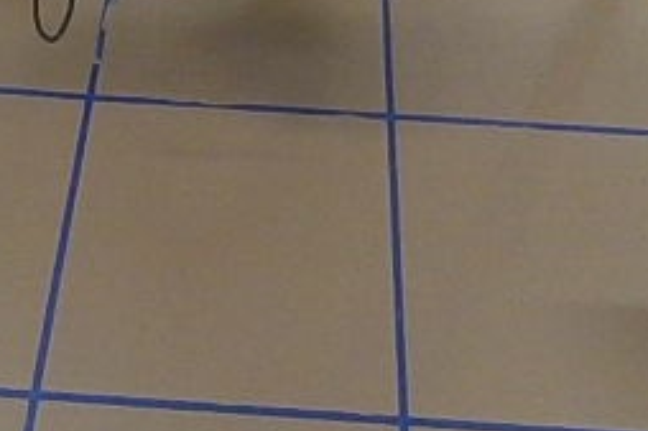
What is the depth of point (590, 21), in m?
1.335
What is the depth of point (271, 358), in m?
1.046
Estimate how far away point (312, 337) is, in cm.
105.9
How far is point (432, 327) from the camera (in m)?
1.069
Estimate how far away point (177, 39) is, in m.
1.312
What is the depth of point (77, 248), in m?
1.123
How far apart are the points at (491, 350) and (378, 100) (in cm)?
36.2
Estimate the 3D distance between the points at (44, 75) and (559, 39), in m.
0.714
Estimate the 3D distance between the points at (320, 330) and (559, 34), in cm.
57.3
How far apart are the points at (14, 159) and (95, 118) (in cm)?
11.8
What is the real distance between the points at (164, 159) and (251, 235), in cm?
15.3
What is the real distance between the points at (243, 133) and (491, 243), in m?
0.335
